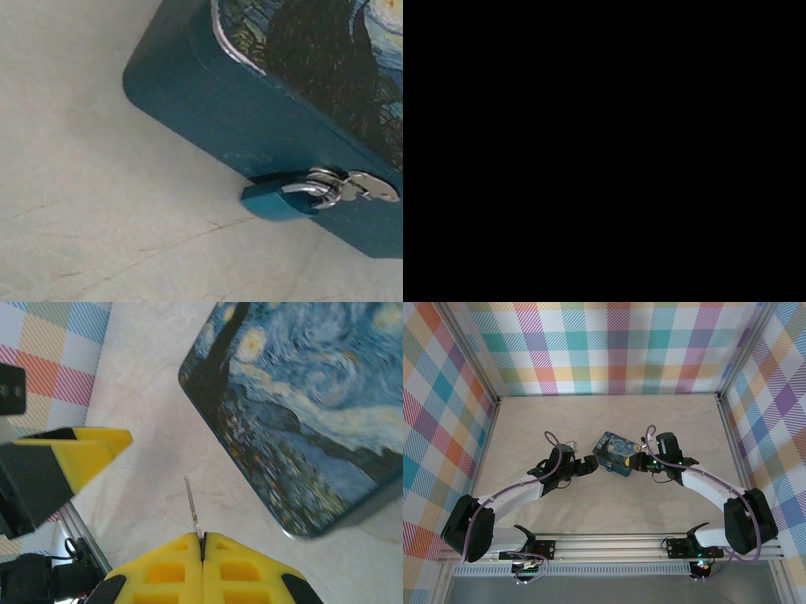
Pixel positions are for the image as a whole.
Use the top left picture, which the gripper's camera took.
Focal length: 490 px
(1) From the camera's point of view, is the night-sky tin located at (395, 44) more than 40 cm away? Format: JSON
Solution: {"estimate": false}
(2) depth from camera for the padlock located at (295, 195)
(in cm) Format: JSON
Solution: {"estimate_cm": 19.9}
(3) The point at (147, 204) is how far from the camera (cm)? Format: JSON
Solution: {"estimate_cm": 19.7}
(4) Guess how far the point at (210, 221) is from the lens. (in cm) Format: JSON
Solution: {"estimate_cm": 21.1}
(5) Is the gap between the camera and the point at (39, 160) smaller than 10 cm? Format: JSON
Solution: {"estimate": false}
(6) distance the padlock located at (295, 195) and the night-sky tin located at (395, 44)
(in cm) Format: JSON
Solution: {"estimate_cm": 7.0}
